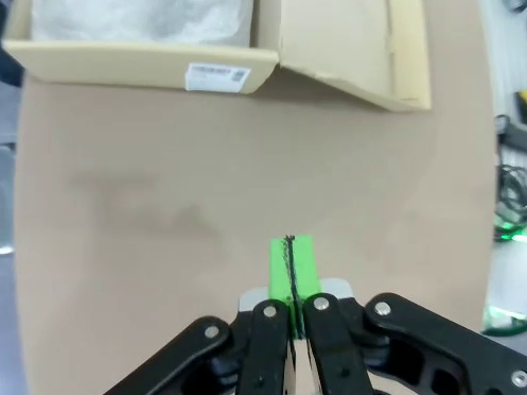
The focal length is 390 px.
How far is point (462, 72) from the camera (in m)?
0.451
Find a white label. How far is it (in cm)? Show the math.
Pixel: (217, 75)
Edge pixels: (186, 76), (245, 79)
Apparent size = sqrt((245 - 186)**2 + (79 - 76)**2) = 59 px
Real size ~ 5.0 cm
Depth = focal length * real size / apparent size = 390 * 5.0 / 59 = 33.1 cm
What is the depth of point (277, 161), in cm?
39.7
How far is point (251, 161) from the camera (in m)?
0.393
